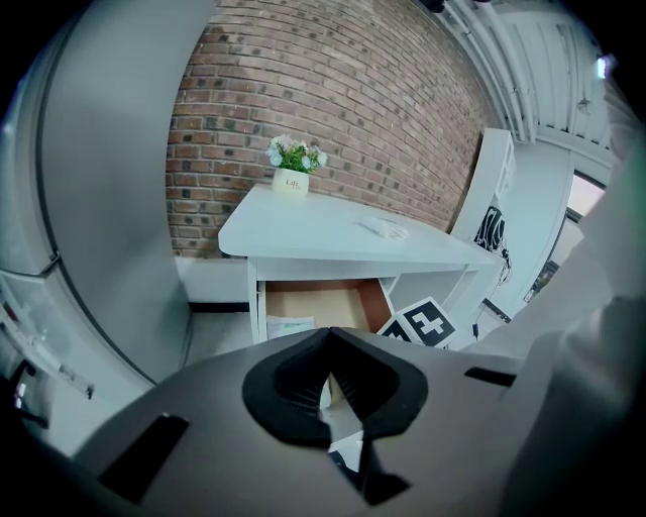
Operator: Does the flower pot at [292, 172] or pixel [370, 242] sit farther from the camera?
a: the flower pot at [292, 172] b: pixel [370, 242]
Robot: a: the flower pot at [292, 172]
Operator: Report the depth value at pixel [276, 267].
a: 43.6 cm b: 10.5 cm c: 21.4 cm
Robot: c: 21.4 cm
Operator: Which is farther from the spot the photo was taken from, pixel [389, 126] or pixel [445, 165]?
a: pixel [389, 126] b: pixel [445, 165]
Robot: b: pixel [445, 165]
